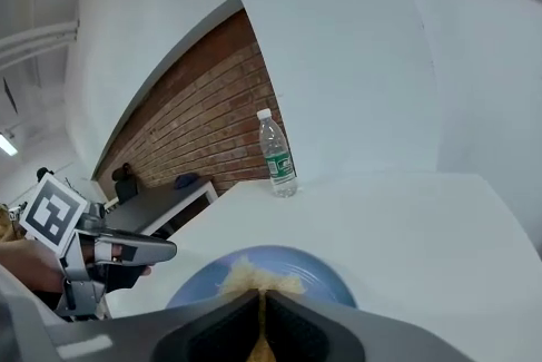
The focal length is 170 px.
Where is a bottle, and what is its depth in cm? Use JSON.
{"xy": [272, 142], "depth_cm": 38.7}
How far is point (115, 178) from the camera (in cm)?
160.2
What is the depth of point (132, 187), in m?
1.604
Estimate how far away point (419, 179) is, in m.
0.320
